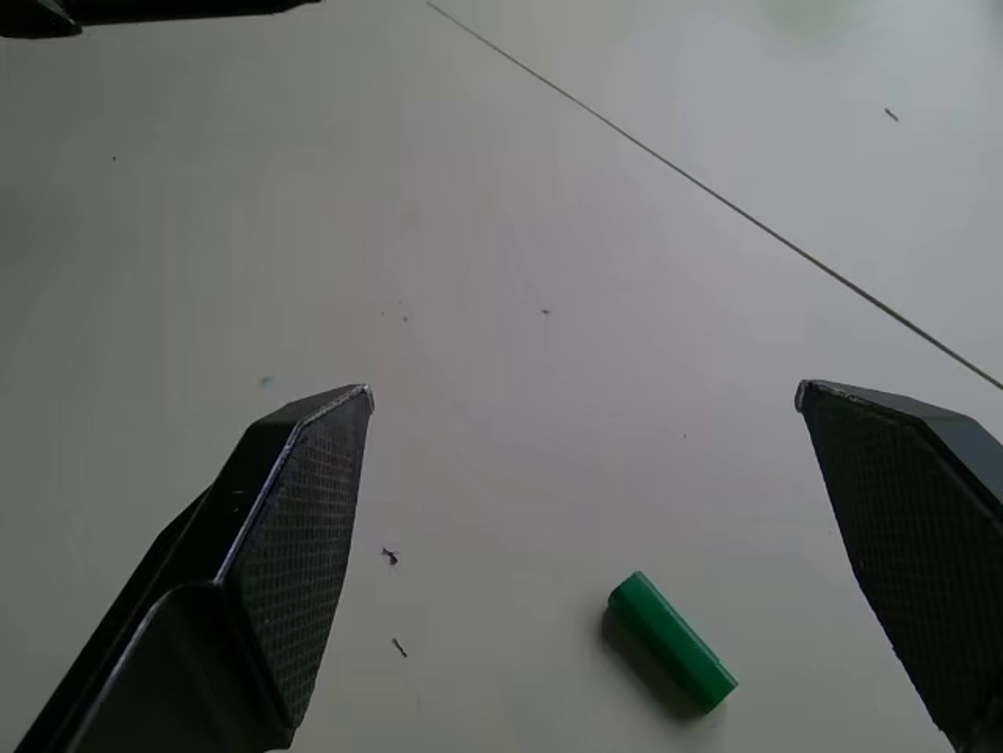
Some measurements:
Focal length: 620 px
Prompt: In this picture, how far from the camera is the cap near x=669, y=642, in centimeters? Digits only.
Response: 14.5

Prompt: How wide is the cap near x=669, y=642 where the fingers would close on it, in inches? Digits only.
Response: 0.4

